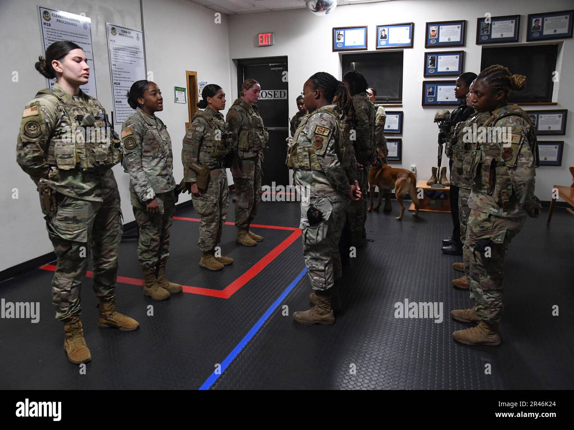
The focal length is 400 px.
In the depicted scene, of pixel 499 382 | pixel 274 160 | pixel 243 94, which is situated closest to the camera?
pixel 499 382

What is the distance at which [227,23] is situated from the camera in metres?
7.25

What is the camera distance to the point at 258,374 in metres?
2.31

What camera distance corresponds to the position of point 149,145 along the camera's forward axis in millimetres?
2978

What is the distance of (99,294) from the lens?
2.74 metres

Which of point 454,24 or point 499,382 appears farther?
point 454,24

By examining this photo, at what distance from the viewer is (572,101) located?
5.68m

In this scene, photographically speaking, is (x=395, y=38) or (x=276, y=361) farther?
(x=395, y=38)

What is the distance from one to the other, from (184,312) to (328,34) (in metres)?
5.47

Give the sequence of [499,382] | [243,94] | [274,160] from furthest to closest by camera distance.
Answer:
[274,160]
[243,94]
[499,382]

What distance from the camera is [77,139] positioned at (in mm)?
2266

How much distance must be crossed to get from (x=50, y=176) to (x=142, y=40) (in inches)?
146

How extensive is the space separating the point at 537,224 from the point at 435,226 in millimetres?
1345

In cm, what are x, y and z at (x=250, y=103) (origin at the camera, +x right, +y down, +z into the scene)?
(-40, -121, 431)

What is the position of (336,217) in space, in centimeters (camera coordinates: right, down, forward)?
(34, 2, 269)

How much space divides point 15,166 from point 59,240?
1.99 metres

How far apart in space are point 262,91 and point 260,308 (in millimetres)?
5256

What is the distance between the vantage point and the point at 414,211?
5837mm

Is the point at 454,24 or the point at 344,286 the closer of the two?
the point at 344,286

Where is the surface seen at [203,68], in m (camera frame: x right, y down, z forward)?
(-1.40, -2.45, 6.59)

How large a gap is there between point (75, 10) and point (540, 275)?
17.7 ft

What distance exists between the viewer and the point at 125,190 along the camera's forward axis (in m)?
5.14

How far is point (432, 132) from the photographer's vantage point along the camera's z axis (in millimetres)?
6452
